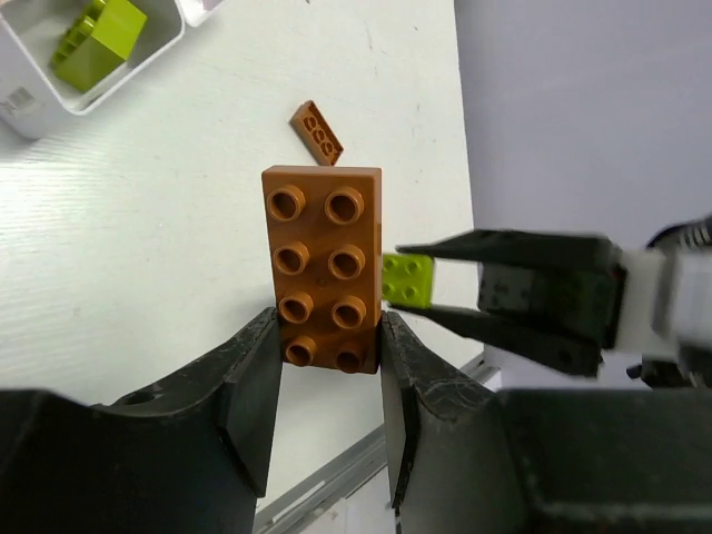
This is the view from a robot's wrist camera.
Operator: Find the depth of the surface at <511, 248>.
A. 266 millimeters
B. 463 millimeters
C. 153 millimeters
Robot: A
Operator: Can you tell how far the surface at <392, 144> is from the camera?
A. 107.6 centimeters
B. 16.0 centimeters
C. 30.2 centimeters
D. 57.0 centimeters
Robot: D
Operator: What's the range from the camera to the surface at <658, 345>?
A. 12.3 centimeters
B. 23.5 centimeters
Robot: B
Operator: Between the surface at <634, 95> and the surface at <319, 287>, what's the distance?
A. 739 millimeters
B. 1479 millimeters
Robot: A
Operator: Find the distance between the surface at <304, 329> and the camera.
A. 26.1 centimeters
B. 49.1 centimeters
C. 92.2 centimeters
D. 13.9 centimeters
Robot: D
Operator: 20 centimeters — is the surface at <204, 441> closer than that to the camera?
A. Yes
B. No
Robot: A
